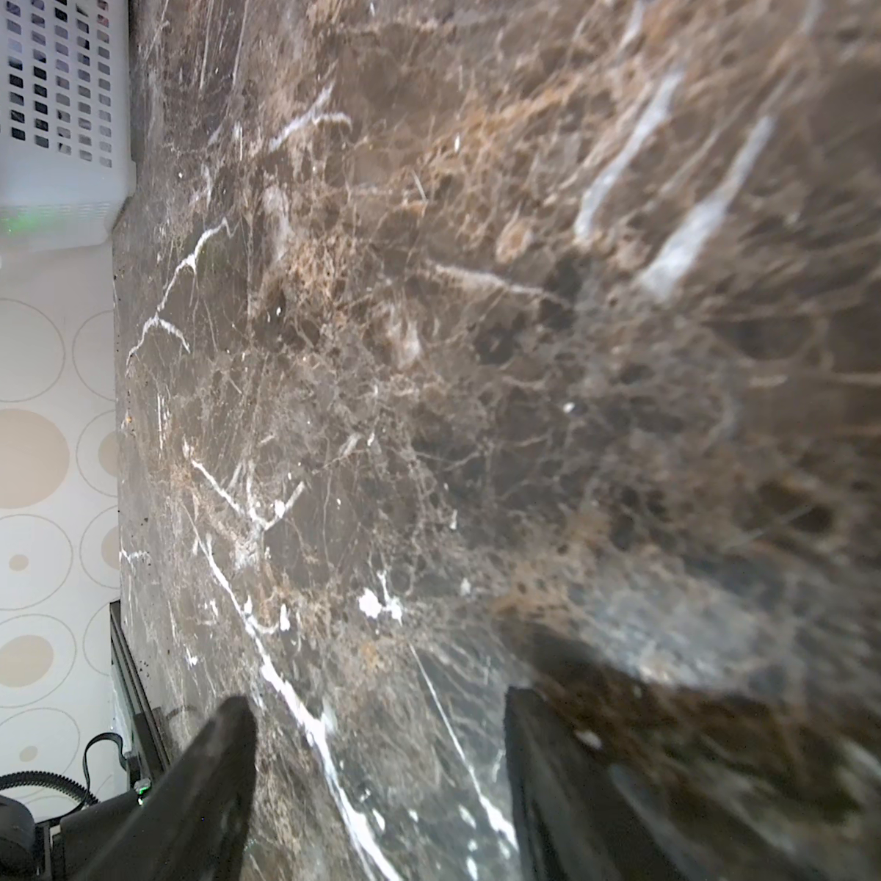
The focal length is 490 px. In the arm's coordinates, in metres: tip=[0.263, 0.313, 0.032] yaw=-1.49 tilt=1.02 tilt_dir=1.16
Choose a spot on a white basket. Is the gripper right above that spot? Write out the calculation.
White basket: pixel (37, 53)
Where the gripper would land: (472, 681)
Gap right in the image ≈ -0.344 m
Gap up in the image ≈ 0.283 m
Image right, in the arm's axes = (cos(yaw), sin(yaw)) = (cos(-1.49), sin(-1.49)) = (0.081, -0.997)
Image up, in the arm's axes = (-sin(yaw), cos(yaw)) = (0.997, 0.081)
Move = gap right × image right + gap up × image up = -0.344 × (0.081, -0.997) + 0.283 × (0.997, 0.081) = (0.254, 0.366) m
Goal = tip + move = (0.263, 0.313) + (0.254, 0.366) = (0.517, 0.679) m
Length of the move = √(0.254² + 0.366²) = 0.446 m
Lined up (within 0.02 m)? 0.446 ≥ 0.02, so no
